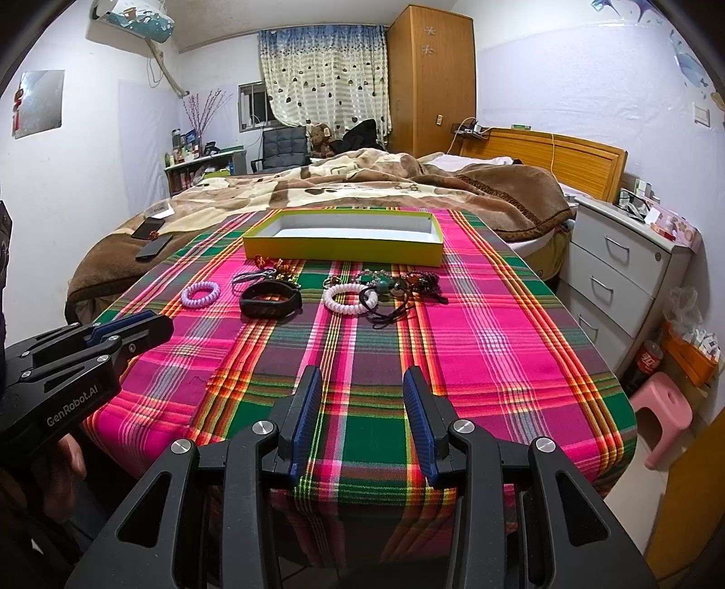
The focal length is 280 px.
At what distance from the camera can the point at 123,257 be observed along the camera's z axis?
56.2 centimetres

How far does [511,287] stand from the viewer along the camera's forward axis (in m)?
0.310

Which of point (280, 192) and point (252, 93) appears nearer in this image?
point (280, 192)

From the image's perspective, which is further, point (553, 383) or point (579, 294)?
point (579, 294)

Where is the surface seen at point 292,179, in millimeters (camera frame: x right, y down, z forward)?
(-325, -598, 1218)

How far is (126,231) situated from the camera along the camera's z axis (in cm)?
66.7

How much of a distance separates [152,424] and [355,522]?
158 mm

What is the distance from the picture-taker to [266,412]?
0.173 metres

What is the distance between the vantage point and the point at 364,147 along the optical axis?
7.964 ft

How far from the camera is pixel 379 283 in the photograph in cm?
29.3

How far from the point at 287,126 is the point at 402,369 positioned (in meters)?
2.852

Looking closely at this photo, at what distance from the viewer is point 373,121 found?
93.46 inches

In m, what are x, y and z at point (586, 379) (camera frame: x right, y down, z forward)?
(0.199, 0.067, 0.180)

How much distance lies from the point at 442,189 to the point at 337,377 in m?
1.069

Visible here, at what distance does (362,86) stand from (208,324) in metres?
2.957

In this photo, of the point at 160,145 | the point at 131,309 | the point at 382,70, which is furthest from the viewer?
the point at 382,70

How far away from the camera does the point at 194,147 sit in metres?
2.116
